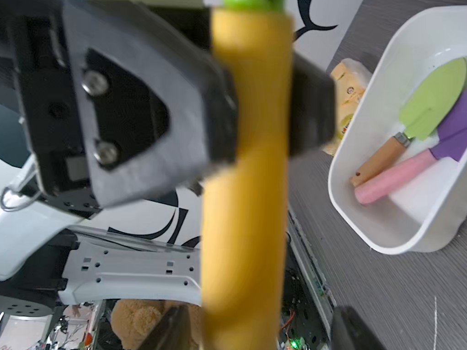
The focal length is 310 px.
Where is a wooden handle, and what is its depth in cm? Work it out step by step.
Pixel: (393, 147)
Edge pixels: (354, 186), (400, 142)
Size in the image = √((400 − 354)² + (186 − 142)²) = 64 px
Physical size ≈ 7.8 cm
Distance = focal length × physical size ÷ size in the image = 310 × 7.8 ÷ 64 = 37.8 cm
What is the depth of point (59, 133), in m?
0.120
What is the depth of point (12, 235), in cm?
29.9
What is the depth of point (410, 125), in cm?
39.1
